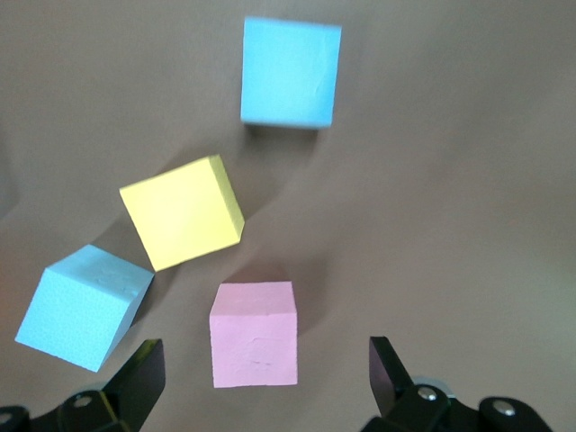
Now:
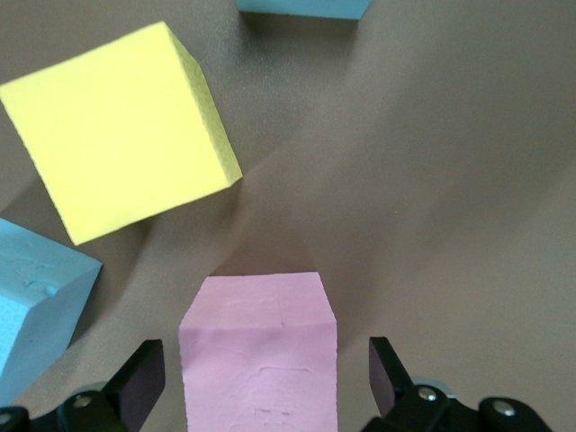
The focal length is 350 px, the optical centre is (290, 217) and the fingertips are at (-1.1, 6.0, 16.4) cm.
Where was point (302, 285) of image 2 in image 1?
[280, 290]
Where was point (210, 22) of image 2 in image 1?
[226, 129]
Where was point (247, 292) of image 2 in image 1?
[246, 294]
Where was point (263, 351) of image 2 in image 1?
[255, 329]
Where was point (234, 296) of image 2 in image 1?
[239, 297]
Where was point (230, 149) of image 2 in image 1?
[239, 210]
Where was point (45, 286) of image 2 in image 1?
[131, 291]
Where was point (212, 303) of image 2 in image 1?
[226, 301]
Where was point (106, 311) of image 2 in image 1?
[156, 304]
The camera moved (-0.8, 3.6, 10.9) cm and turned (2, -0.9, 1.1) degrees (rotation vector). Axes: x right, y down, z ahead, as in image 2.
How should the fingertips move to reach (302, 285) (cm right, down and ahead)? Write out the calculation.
In image 1: (280, 290)
Lens distortion: small
Corrected for the turn = (280, 290) rotated by (-2, 0.9, -1.1) degrees = (287, 303)
Disparity in y = 303 - 285 = 18 px
Pixels from centre = 303 - 217 = 86 px
Depth = (focal length * move down - pixels from centre * move ahead) / disparity = (350 * 3.6 - 86 * 10.9) / 18 = (1260 - 937.4) / 18 = 322.6 / 18 = 17.9 cm
Right of the camera = (x - centre x) * depth / focal length = (302 - 290) * 17.9 / 350 = 0.6 cm
Down from the camera = (y - centre y) * depth / focal length = (285 - 217) * 17.9 / 350 = 3.5 cm
From the fingertips = (right, down, depth) - fingertips = (0.6, 3.5, 17.9) - (-1.1, 6.0, 16.4) = (1.7, -2.5, 1.5) cm
Would closing now pinch that exact spot? no
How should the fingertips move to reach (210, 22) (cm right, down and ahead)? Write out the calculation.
In image 1: (226, 129)
Lens distortion: small
Corrected for the turn = (226, 129) rotated by (-2, 0.9, -1.1) degrees = (231, 143)
Disparity in y = 143 - 22 = 121 px
Pixels from centre = 143 - 217 = -74 px
Depth = (focal length * move down - pixels from centre * move ahead) / disparity = (350 * 3.6 - (-74) * 10.9) / 121 = (1260 - (-806.6)) / 121 = 2066.6 / 121 = 17.1 cm
Right of the camera = (x - centre x) * depth / focal length = (210 - 290) * 17.1 / 350 = -3.9 cm
Down from the camera = (y - centre y) * depth / focal length = (22 - 217) * 17.1 / 350 = -9.5 cm
From the fingertips = (right, down, depth) - fingertips = (-3.9, -9.5, 17.1) - (-1.1, 6.0, 16.4) = (-2.8, -15.5, 0.7) cm
Would closing now pinch that exact spot? no
